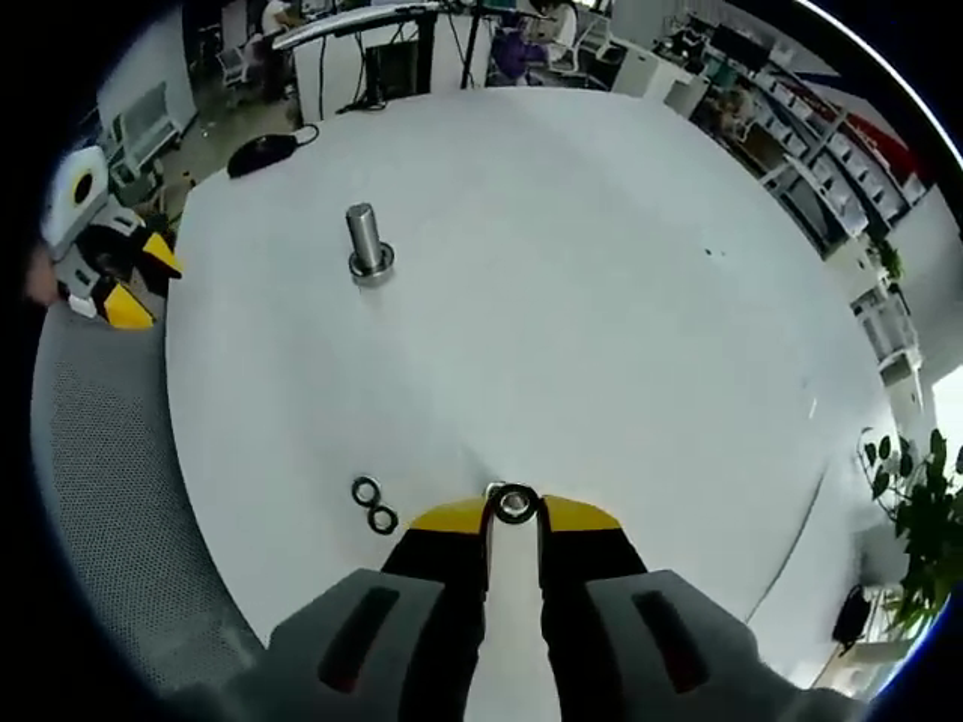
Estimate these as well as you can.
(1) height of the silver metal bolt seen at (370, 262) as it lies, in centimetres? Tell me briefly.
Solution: It stands 6.8 cm high.
